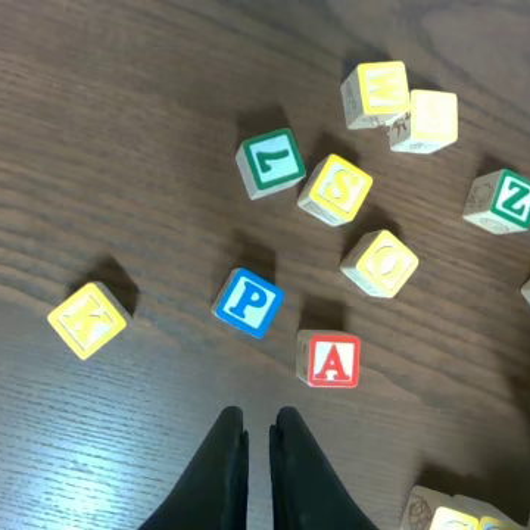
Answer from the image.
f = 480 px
Scanning this photo from top to bottom, which of the yellow block at pixel 384,81 or the wooden block at pixel 505,196 do you reach last?

the wooden block

Is a rightward move in the image the correct choice for getting from the blue block at pixel 249,301 to the yellow block at pixel 384,81?

yes

Were the wooden block at pixel 505,196 exchanged with an item placed at the very middle of the picture, in which direction, right or left, would the wooden block at pixel 505,196 be carried?

left

Which edge of the image, right or left, should be trimmed inward to remove the blue block at pixel 249,301 while keeping the yellow block at pixel 384,81?

left

